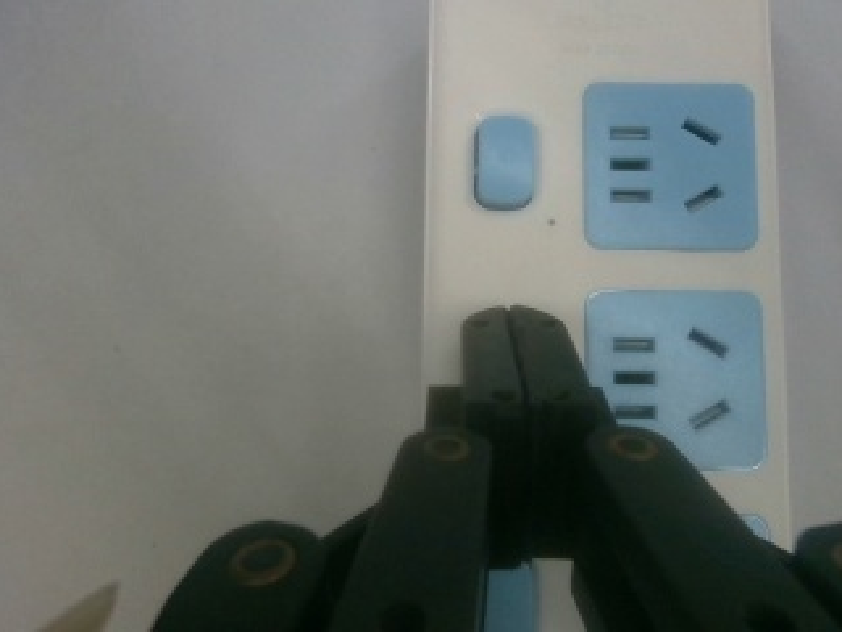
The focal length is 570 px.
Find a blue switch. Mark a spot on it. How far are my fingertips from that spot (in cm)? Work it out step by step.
Where the fingertips would meet: pixel (502, 349), depth ≈ 11.2 cm
Blue switch: pixel (506, 161), depth ≈ 11.3 cm
Ahead = object depth - fingertip depth = 11.3 - 11.2 = 0.1 cm
Right of the fingertips ≈ 0.1 cm
Down from the fingertips ≈ -3.7 cm
Total distance = sqrt(ahead^2 + right^2 + down^2) = sqrt(0.1^2 + 0.1^2 + (-3.7)^2) = 3.7 cm
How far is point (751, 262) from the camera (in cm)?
11.1
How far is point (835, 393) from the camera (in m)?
0.139
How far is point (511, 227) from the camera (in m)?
0.113
